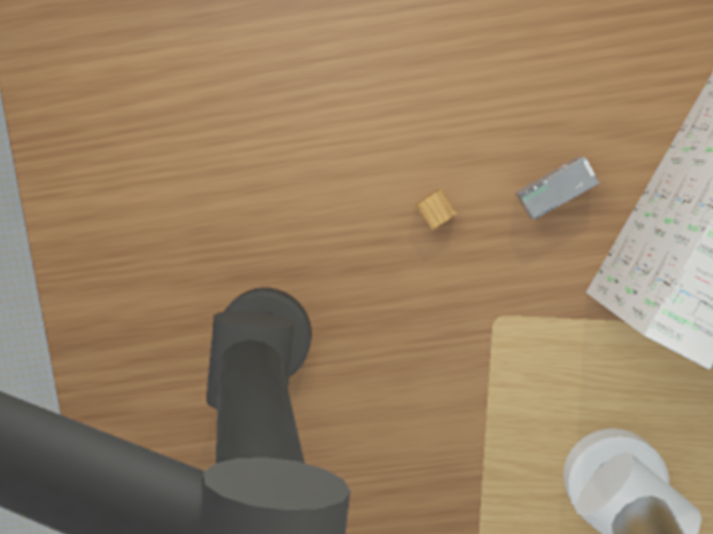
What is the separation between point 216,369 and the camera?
2.802 feet

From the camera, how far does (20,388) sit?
73.26 inches

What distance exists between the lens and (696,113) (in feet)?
3.13

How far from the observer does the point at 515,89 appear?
0.98 m

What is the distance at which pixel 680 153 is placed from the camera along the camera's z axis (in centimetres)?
93.9

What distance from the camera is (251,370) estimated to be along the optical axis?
0.74 metres

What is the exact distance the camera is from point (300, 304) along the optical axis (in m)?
0.99

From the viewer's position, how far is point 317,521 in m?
0.45
